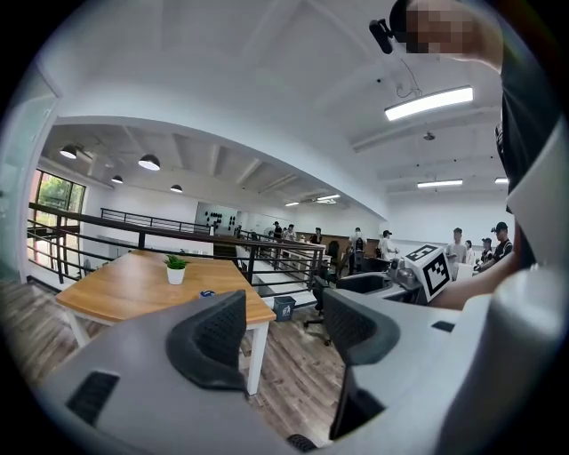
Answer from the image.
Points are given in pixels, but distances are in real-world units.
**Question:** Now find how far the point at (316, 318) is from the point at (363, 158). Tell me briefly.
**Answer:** Approximately 3.9 metres.

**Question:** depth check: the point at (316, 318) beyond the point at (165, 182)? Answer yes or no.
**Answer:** no

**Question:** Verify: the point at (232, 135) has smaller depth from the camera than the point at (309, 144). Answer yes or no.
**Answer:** yes

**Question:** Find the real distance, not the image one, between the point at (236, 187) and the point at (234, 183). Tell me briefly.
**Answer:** About 0.2 metres, straight-line.

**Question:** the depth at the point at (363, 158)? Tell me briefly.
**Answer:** 3.1 metres.

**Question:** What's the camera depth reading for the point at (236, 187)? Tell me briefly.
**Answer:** Maybe 6.3 metres.

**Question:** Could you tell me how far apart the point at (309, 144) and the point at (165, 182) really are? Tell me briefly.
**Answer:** About 6.3 metres apart.

